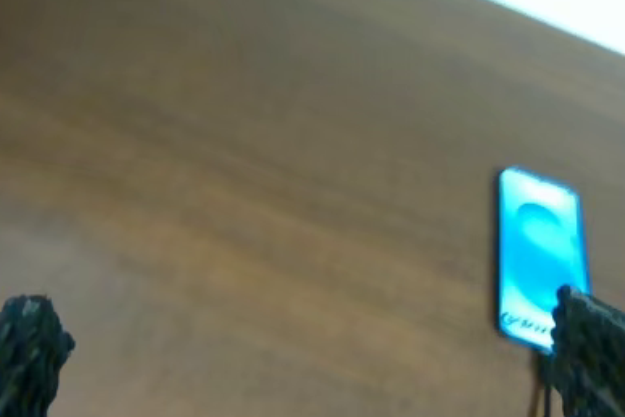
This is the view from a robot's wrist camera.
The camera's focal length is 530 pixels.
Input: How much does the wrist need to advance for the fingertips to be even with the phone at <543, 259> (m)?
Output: 0.26
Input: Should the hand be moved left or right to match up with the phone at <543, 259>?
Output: right
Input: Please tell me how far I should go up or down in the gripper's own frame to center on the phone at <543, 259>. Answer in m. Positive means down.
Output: 0.19
